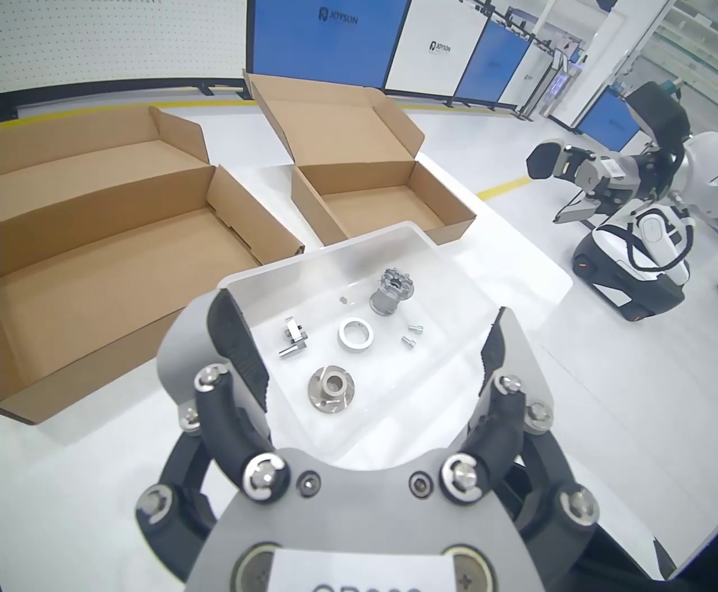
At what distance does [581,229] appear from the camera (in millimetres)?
2469

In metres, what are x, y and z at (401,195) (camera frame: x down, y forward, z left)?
(-0.245, 0.646, -0.107)

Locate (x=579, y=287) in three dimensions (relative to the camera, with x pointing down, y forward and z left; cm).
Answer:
(-6.4, 173.0, -147.4)

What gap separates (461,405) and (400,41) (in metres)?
3.251

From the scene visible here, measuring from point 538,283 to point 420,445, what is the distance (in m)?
0.487

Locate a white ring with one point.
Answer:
(356, 335)

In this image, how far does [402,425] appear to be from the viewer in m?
0.334

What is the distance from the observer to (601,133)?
4.301m

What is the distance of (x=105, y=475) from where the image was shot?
0.230 m

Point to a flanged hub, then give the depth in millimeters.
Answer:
(331,387), 331 millimeters

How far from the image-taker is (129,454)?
9.62 inches

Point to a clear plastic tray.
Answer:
(263,273)

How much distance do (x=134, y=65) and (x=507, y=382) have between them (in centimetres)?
225.9

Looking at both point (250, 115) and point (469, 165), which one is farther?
point (469, 165)

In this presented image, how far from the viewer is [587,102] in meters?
4.180

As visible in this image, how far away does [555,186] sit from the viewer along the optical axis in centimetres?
295.3

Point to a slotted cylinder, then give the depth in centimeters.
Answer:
(390, 290), 38.9 centimeters

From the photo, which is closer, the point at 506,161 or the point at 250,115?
the point at 250,115

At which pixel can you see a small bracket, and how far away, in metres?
(293, 337), 0.340 metres

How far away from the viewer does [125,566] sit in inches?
7.87

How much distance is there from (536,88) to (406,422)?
6.115 m

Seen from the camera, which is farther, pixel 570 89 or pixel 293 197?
pixel 570 89
